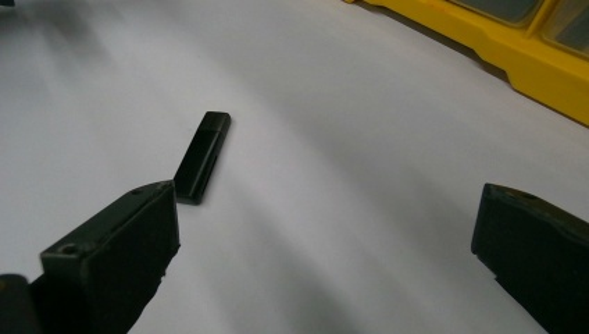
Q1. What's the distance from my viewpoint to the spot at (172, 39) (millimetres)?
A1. 248 mm

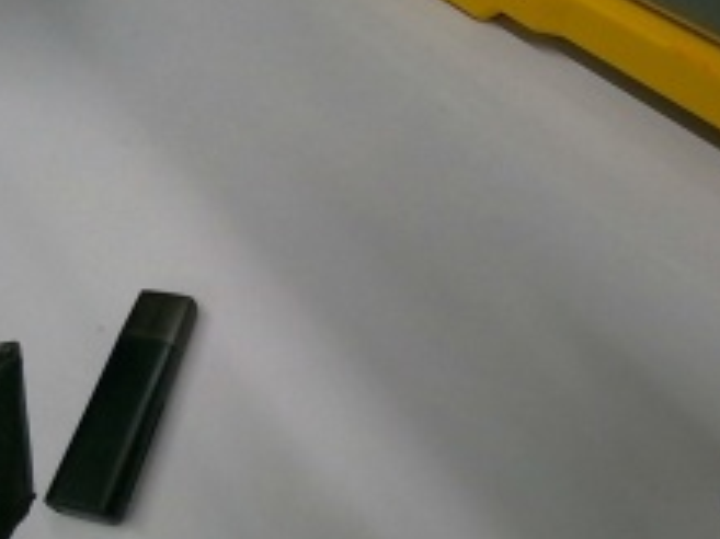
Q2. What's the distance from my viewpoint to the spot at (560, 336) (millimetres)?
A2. 182 mm

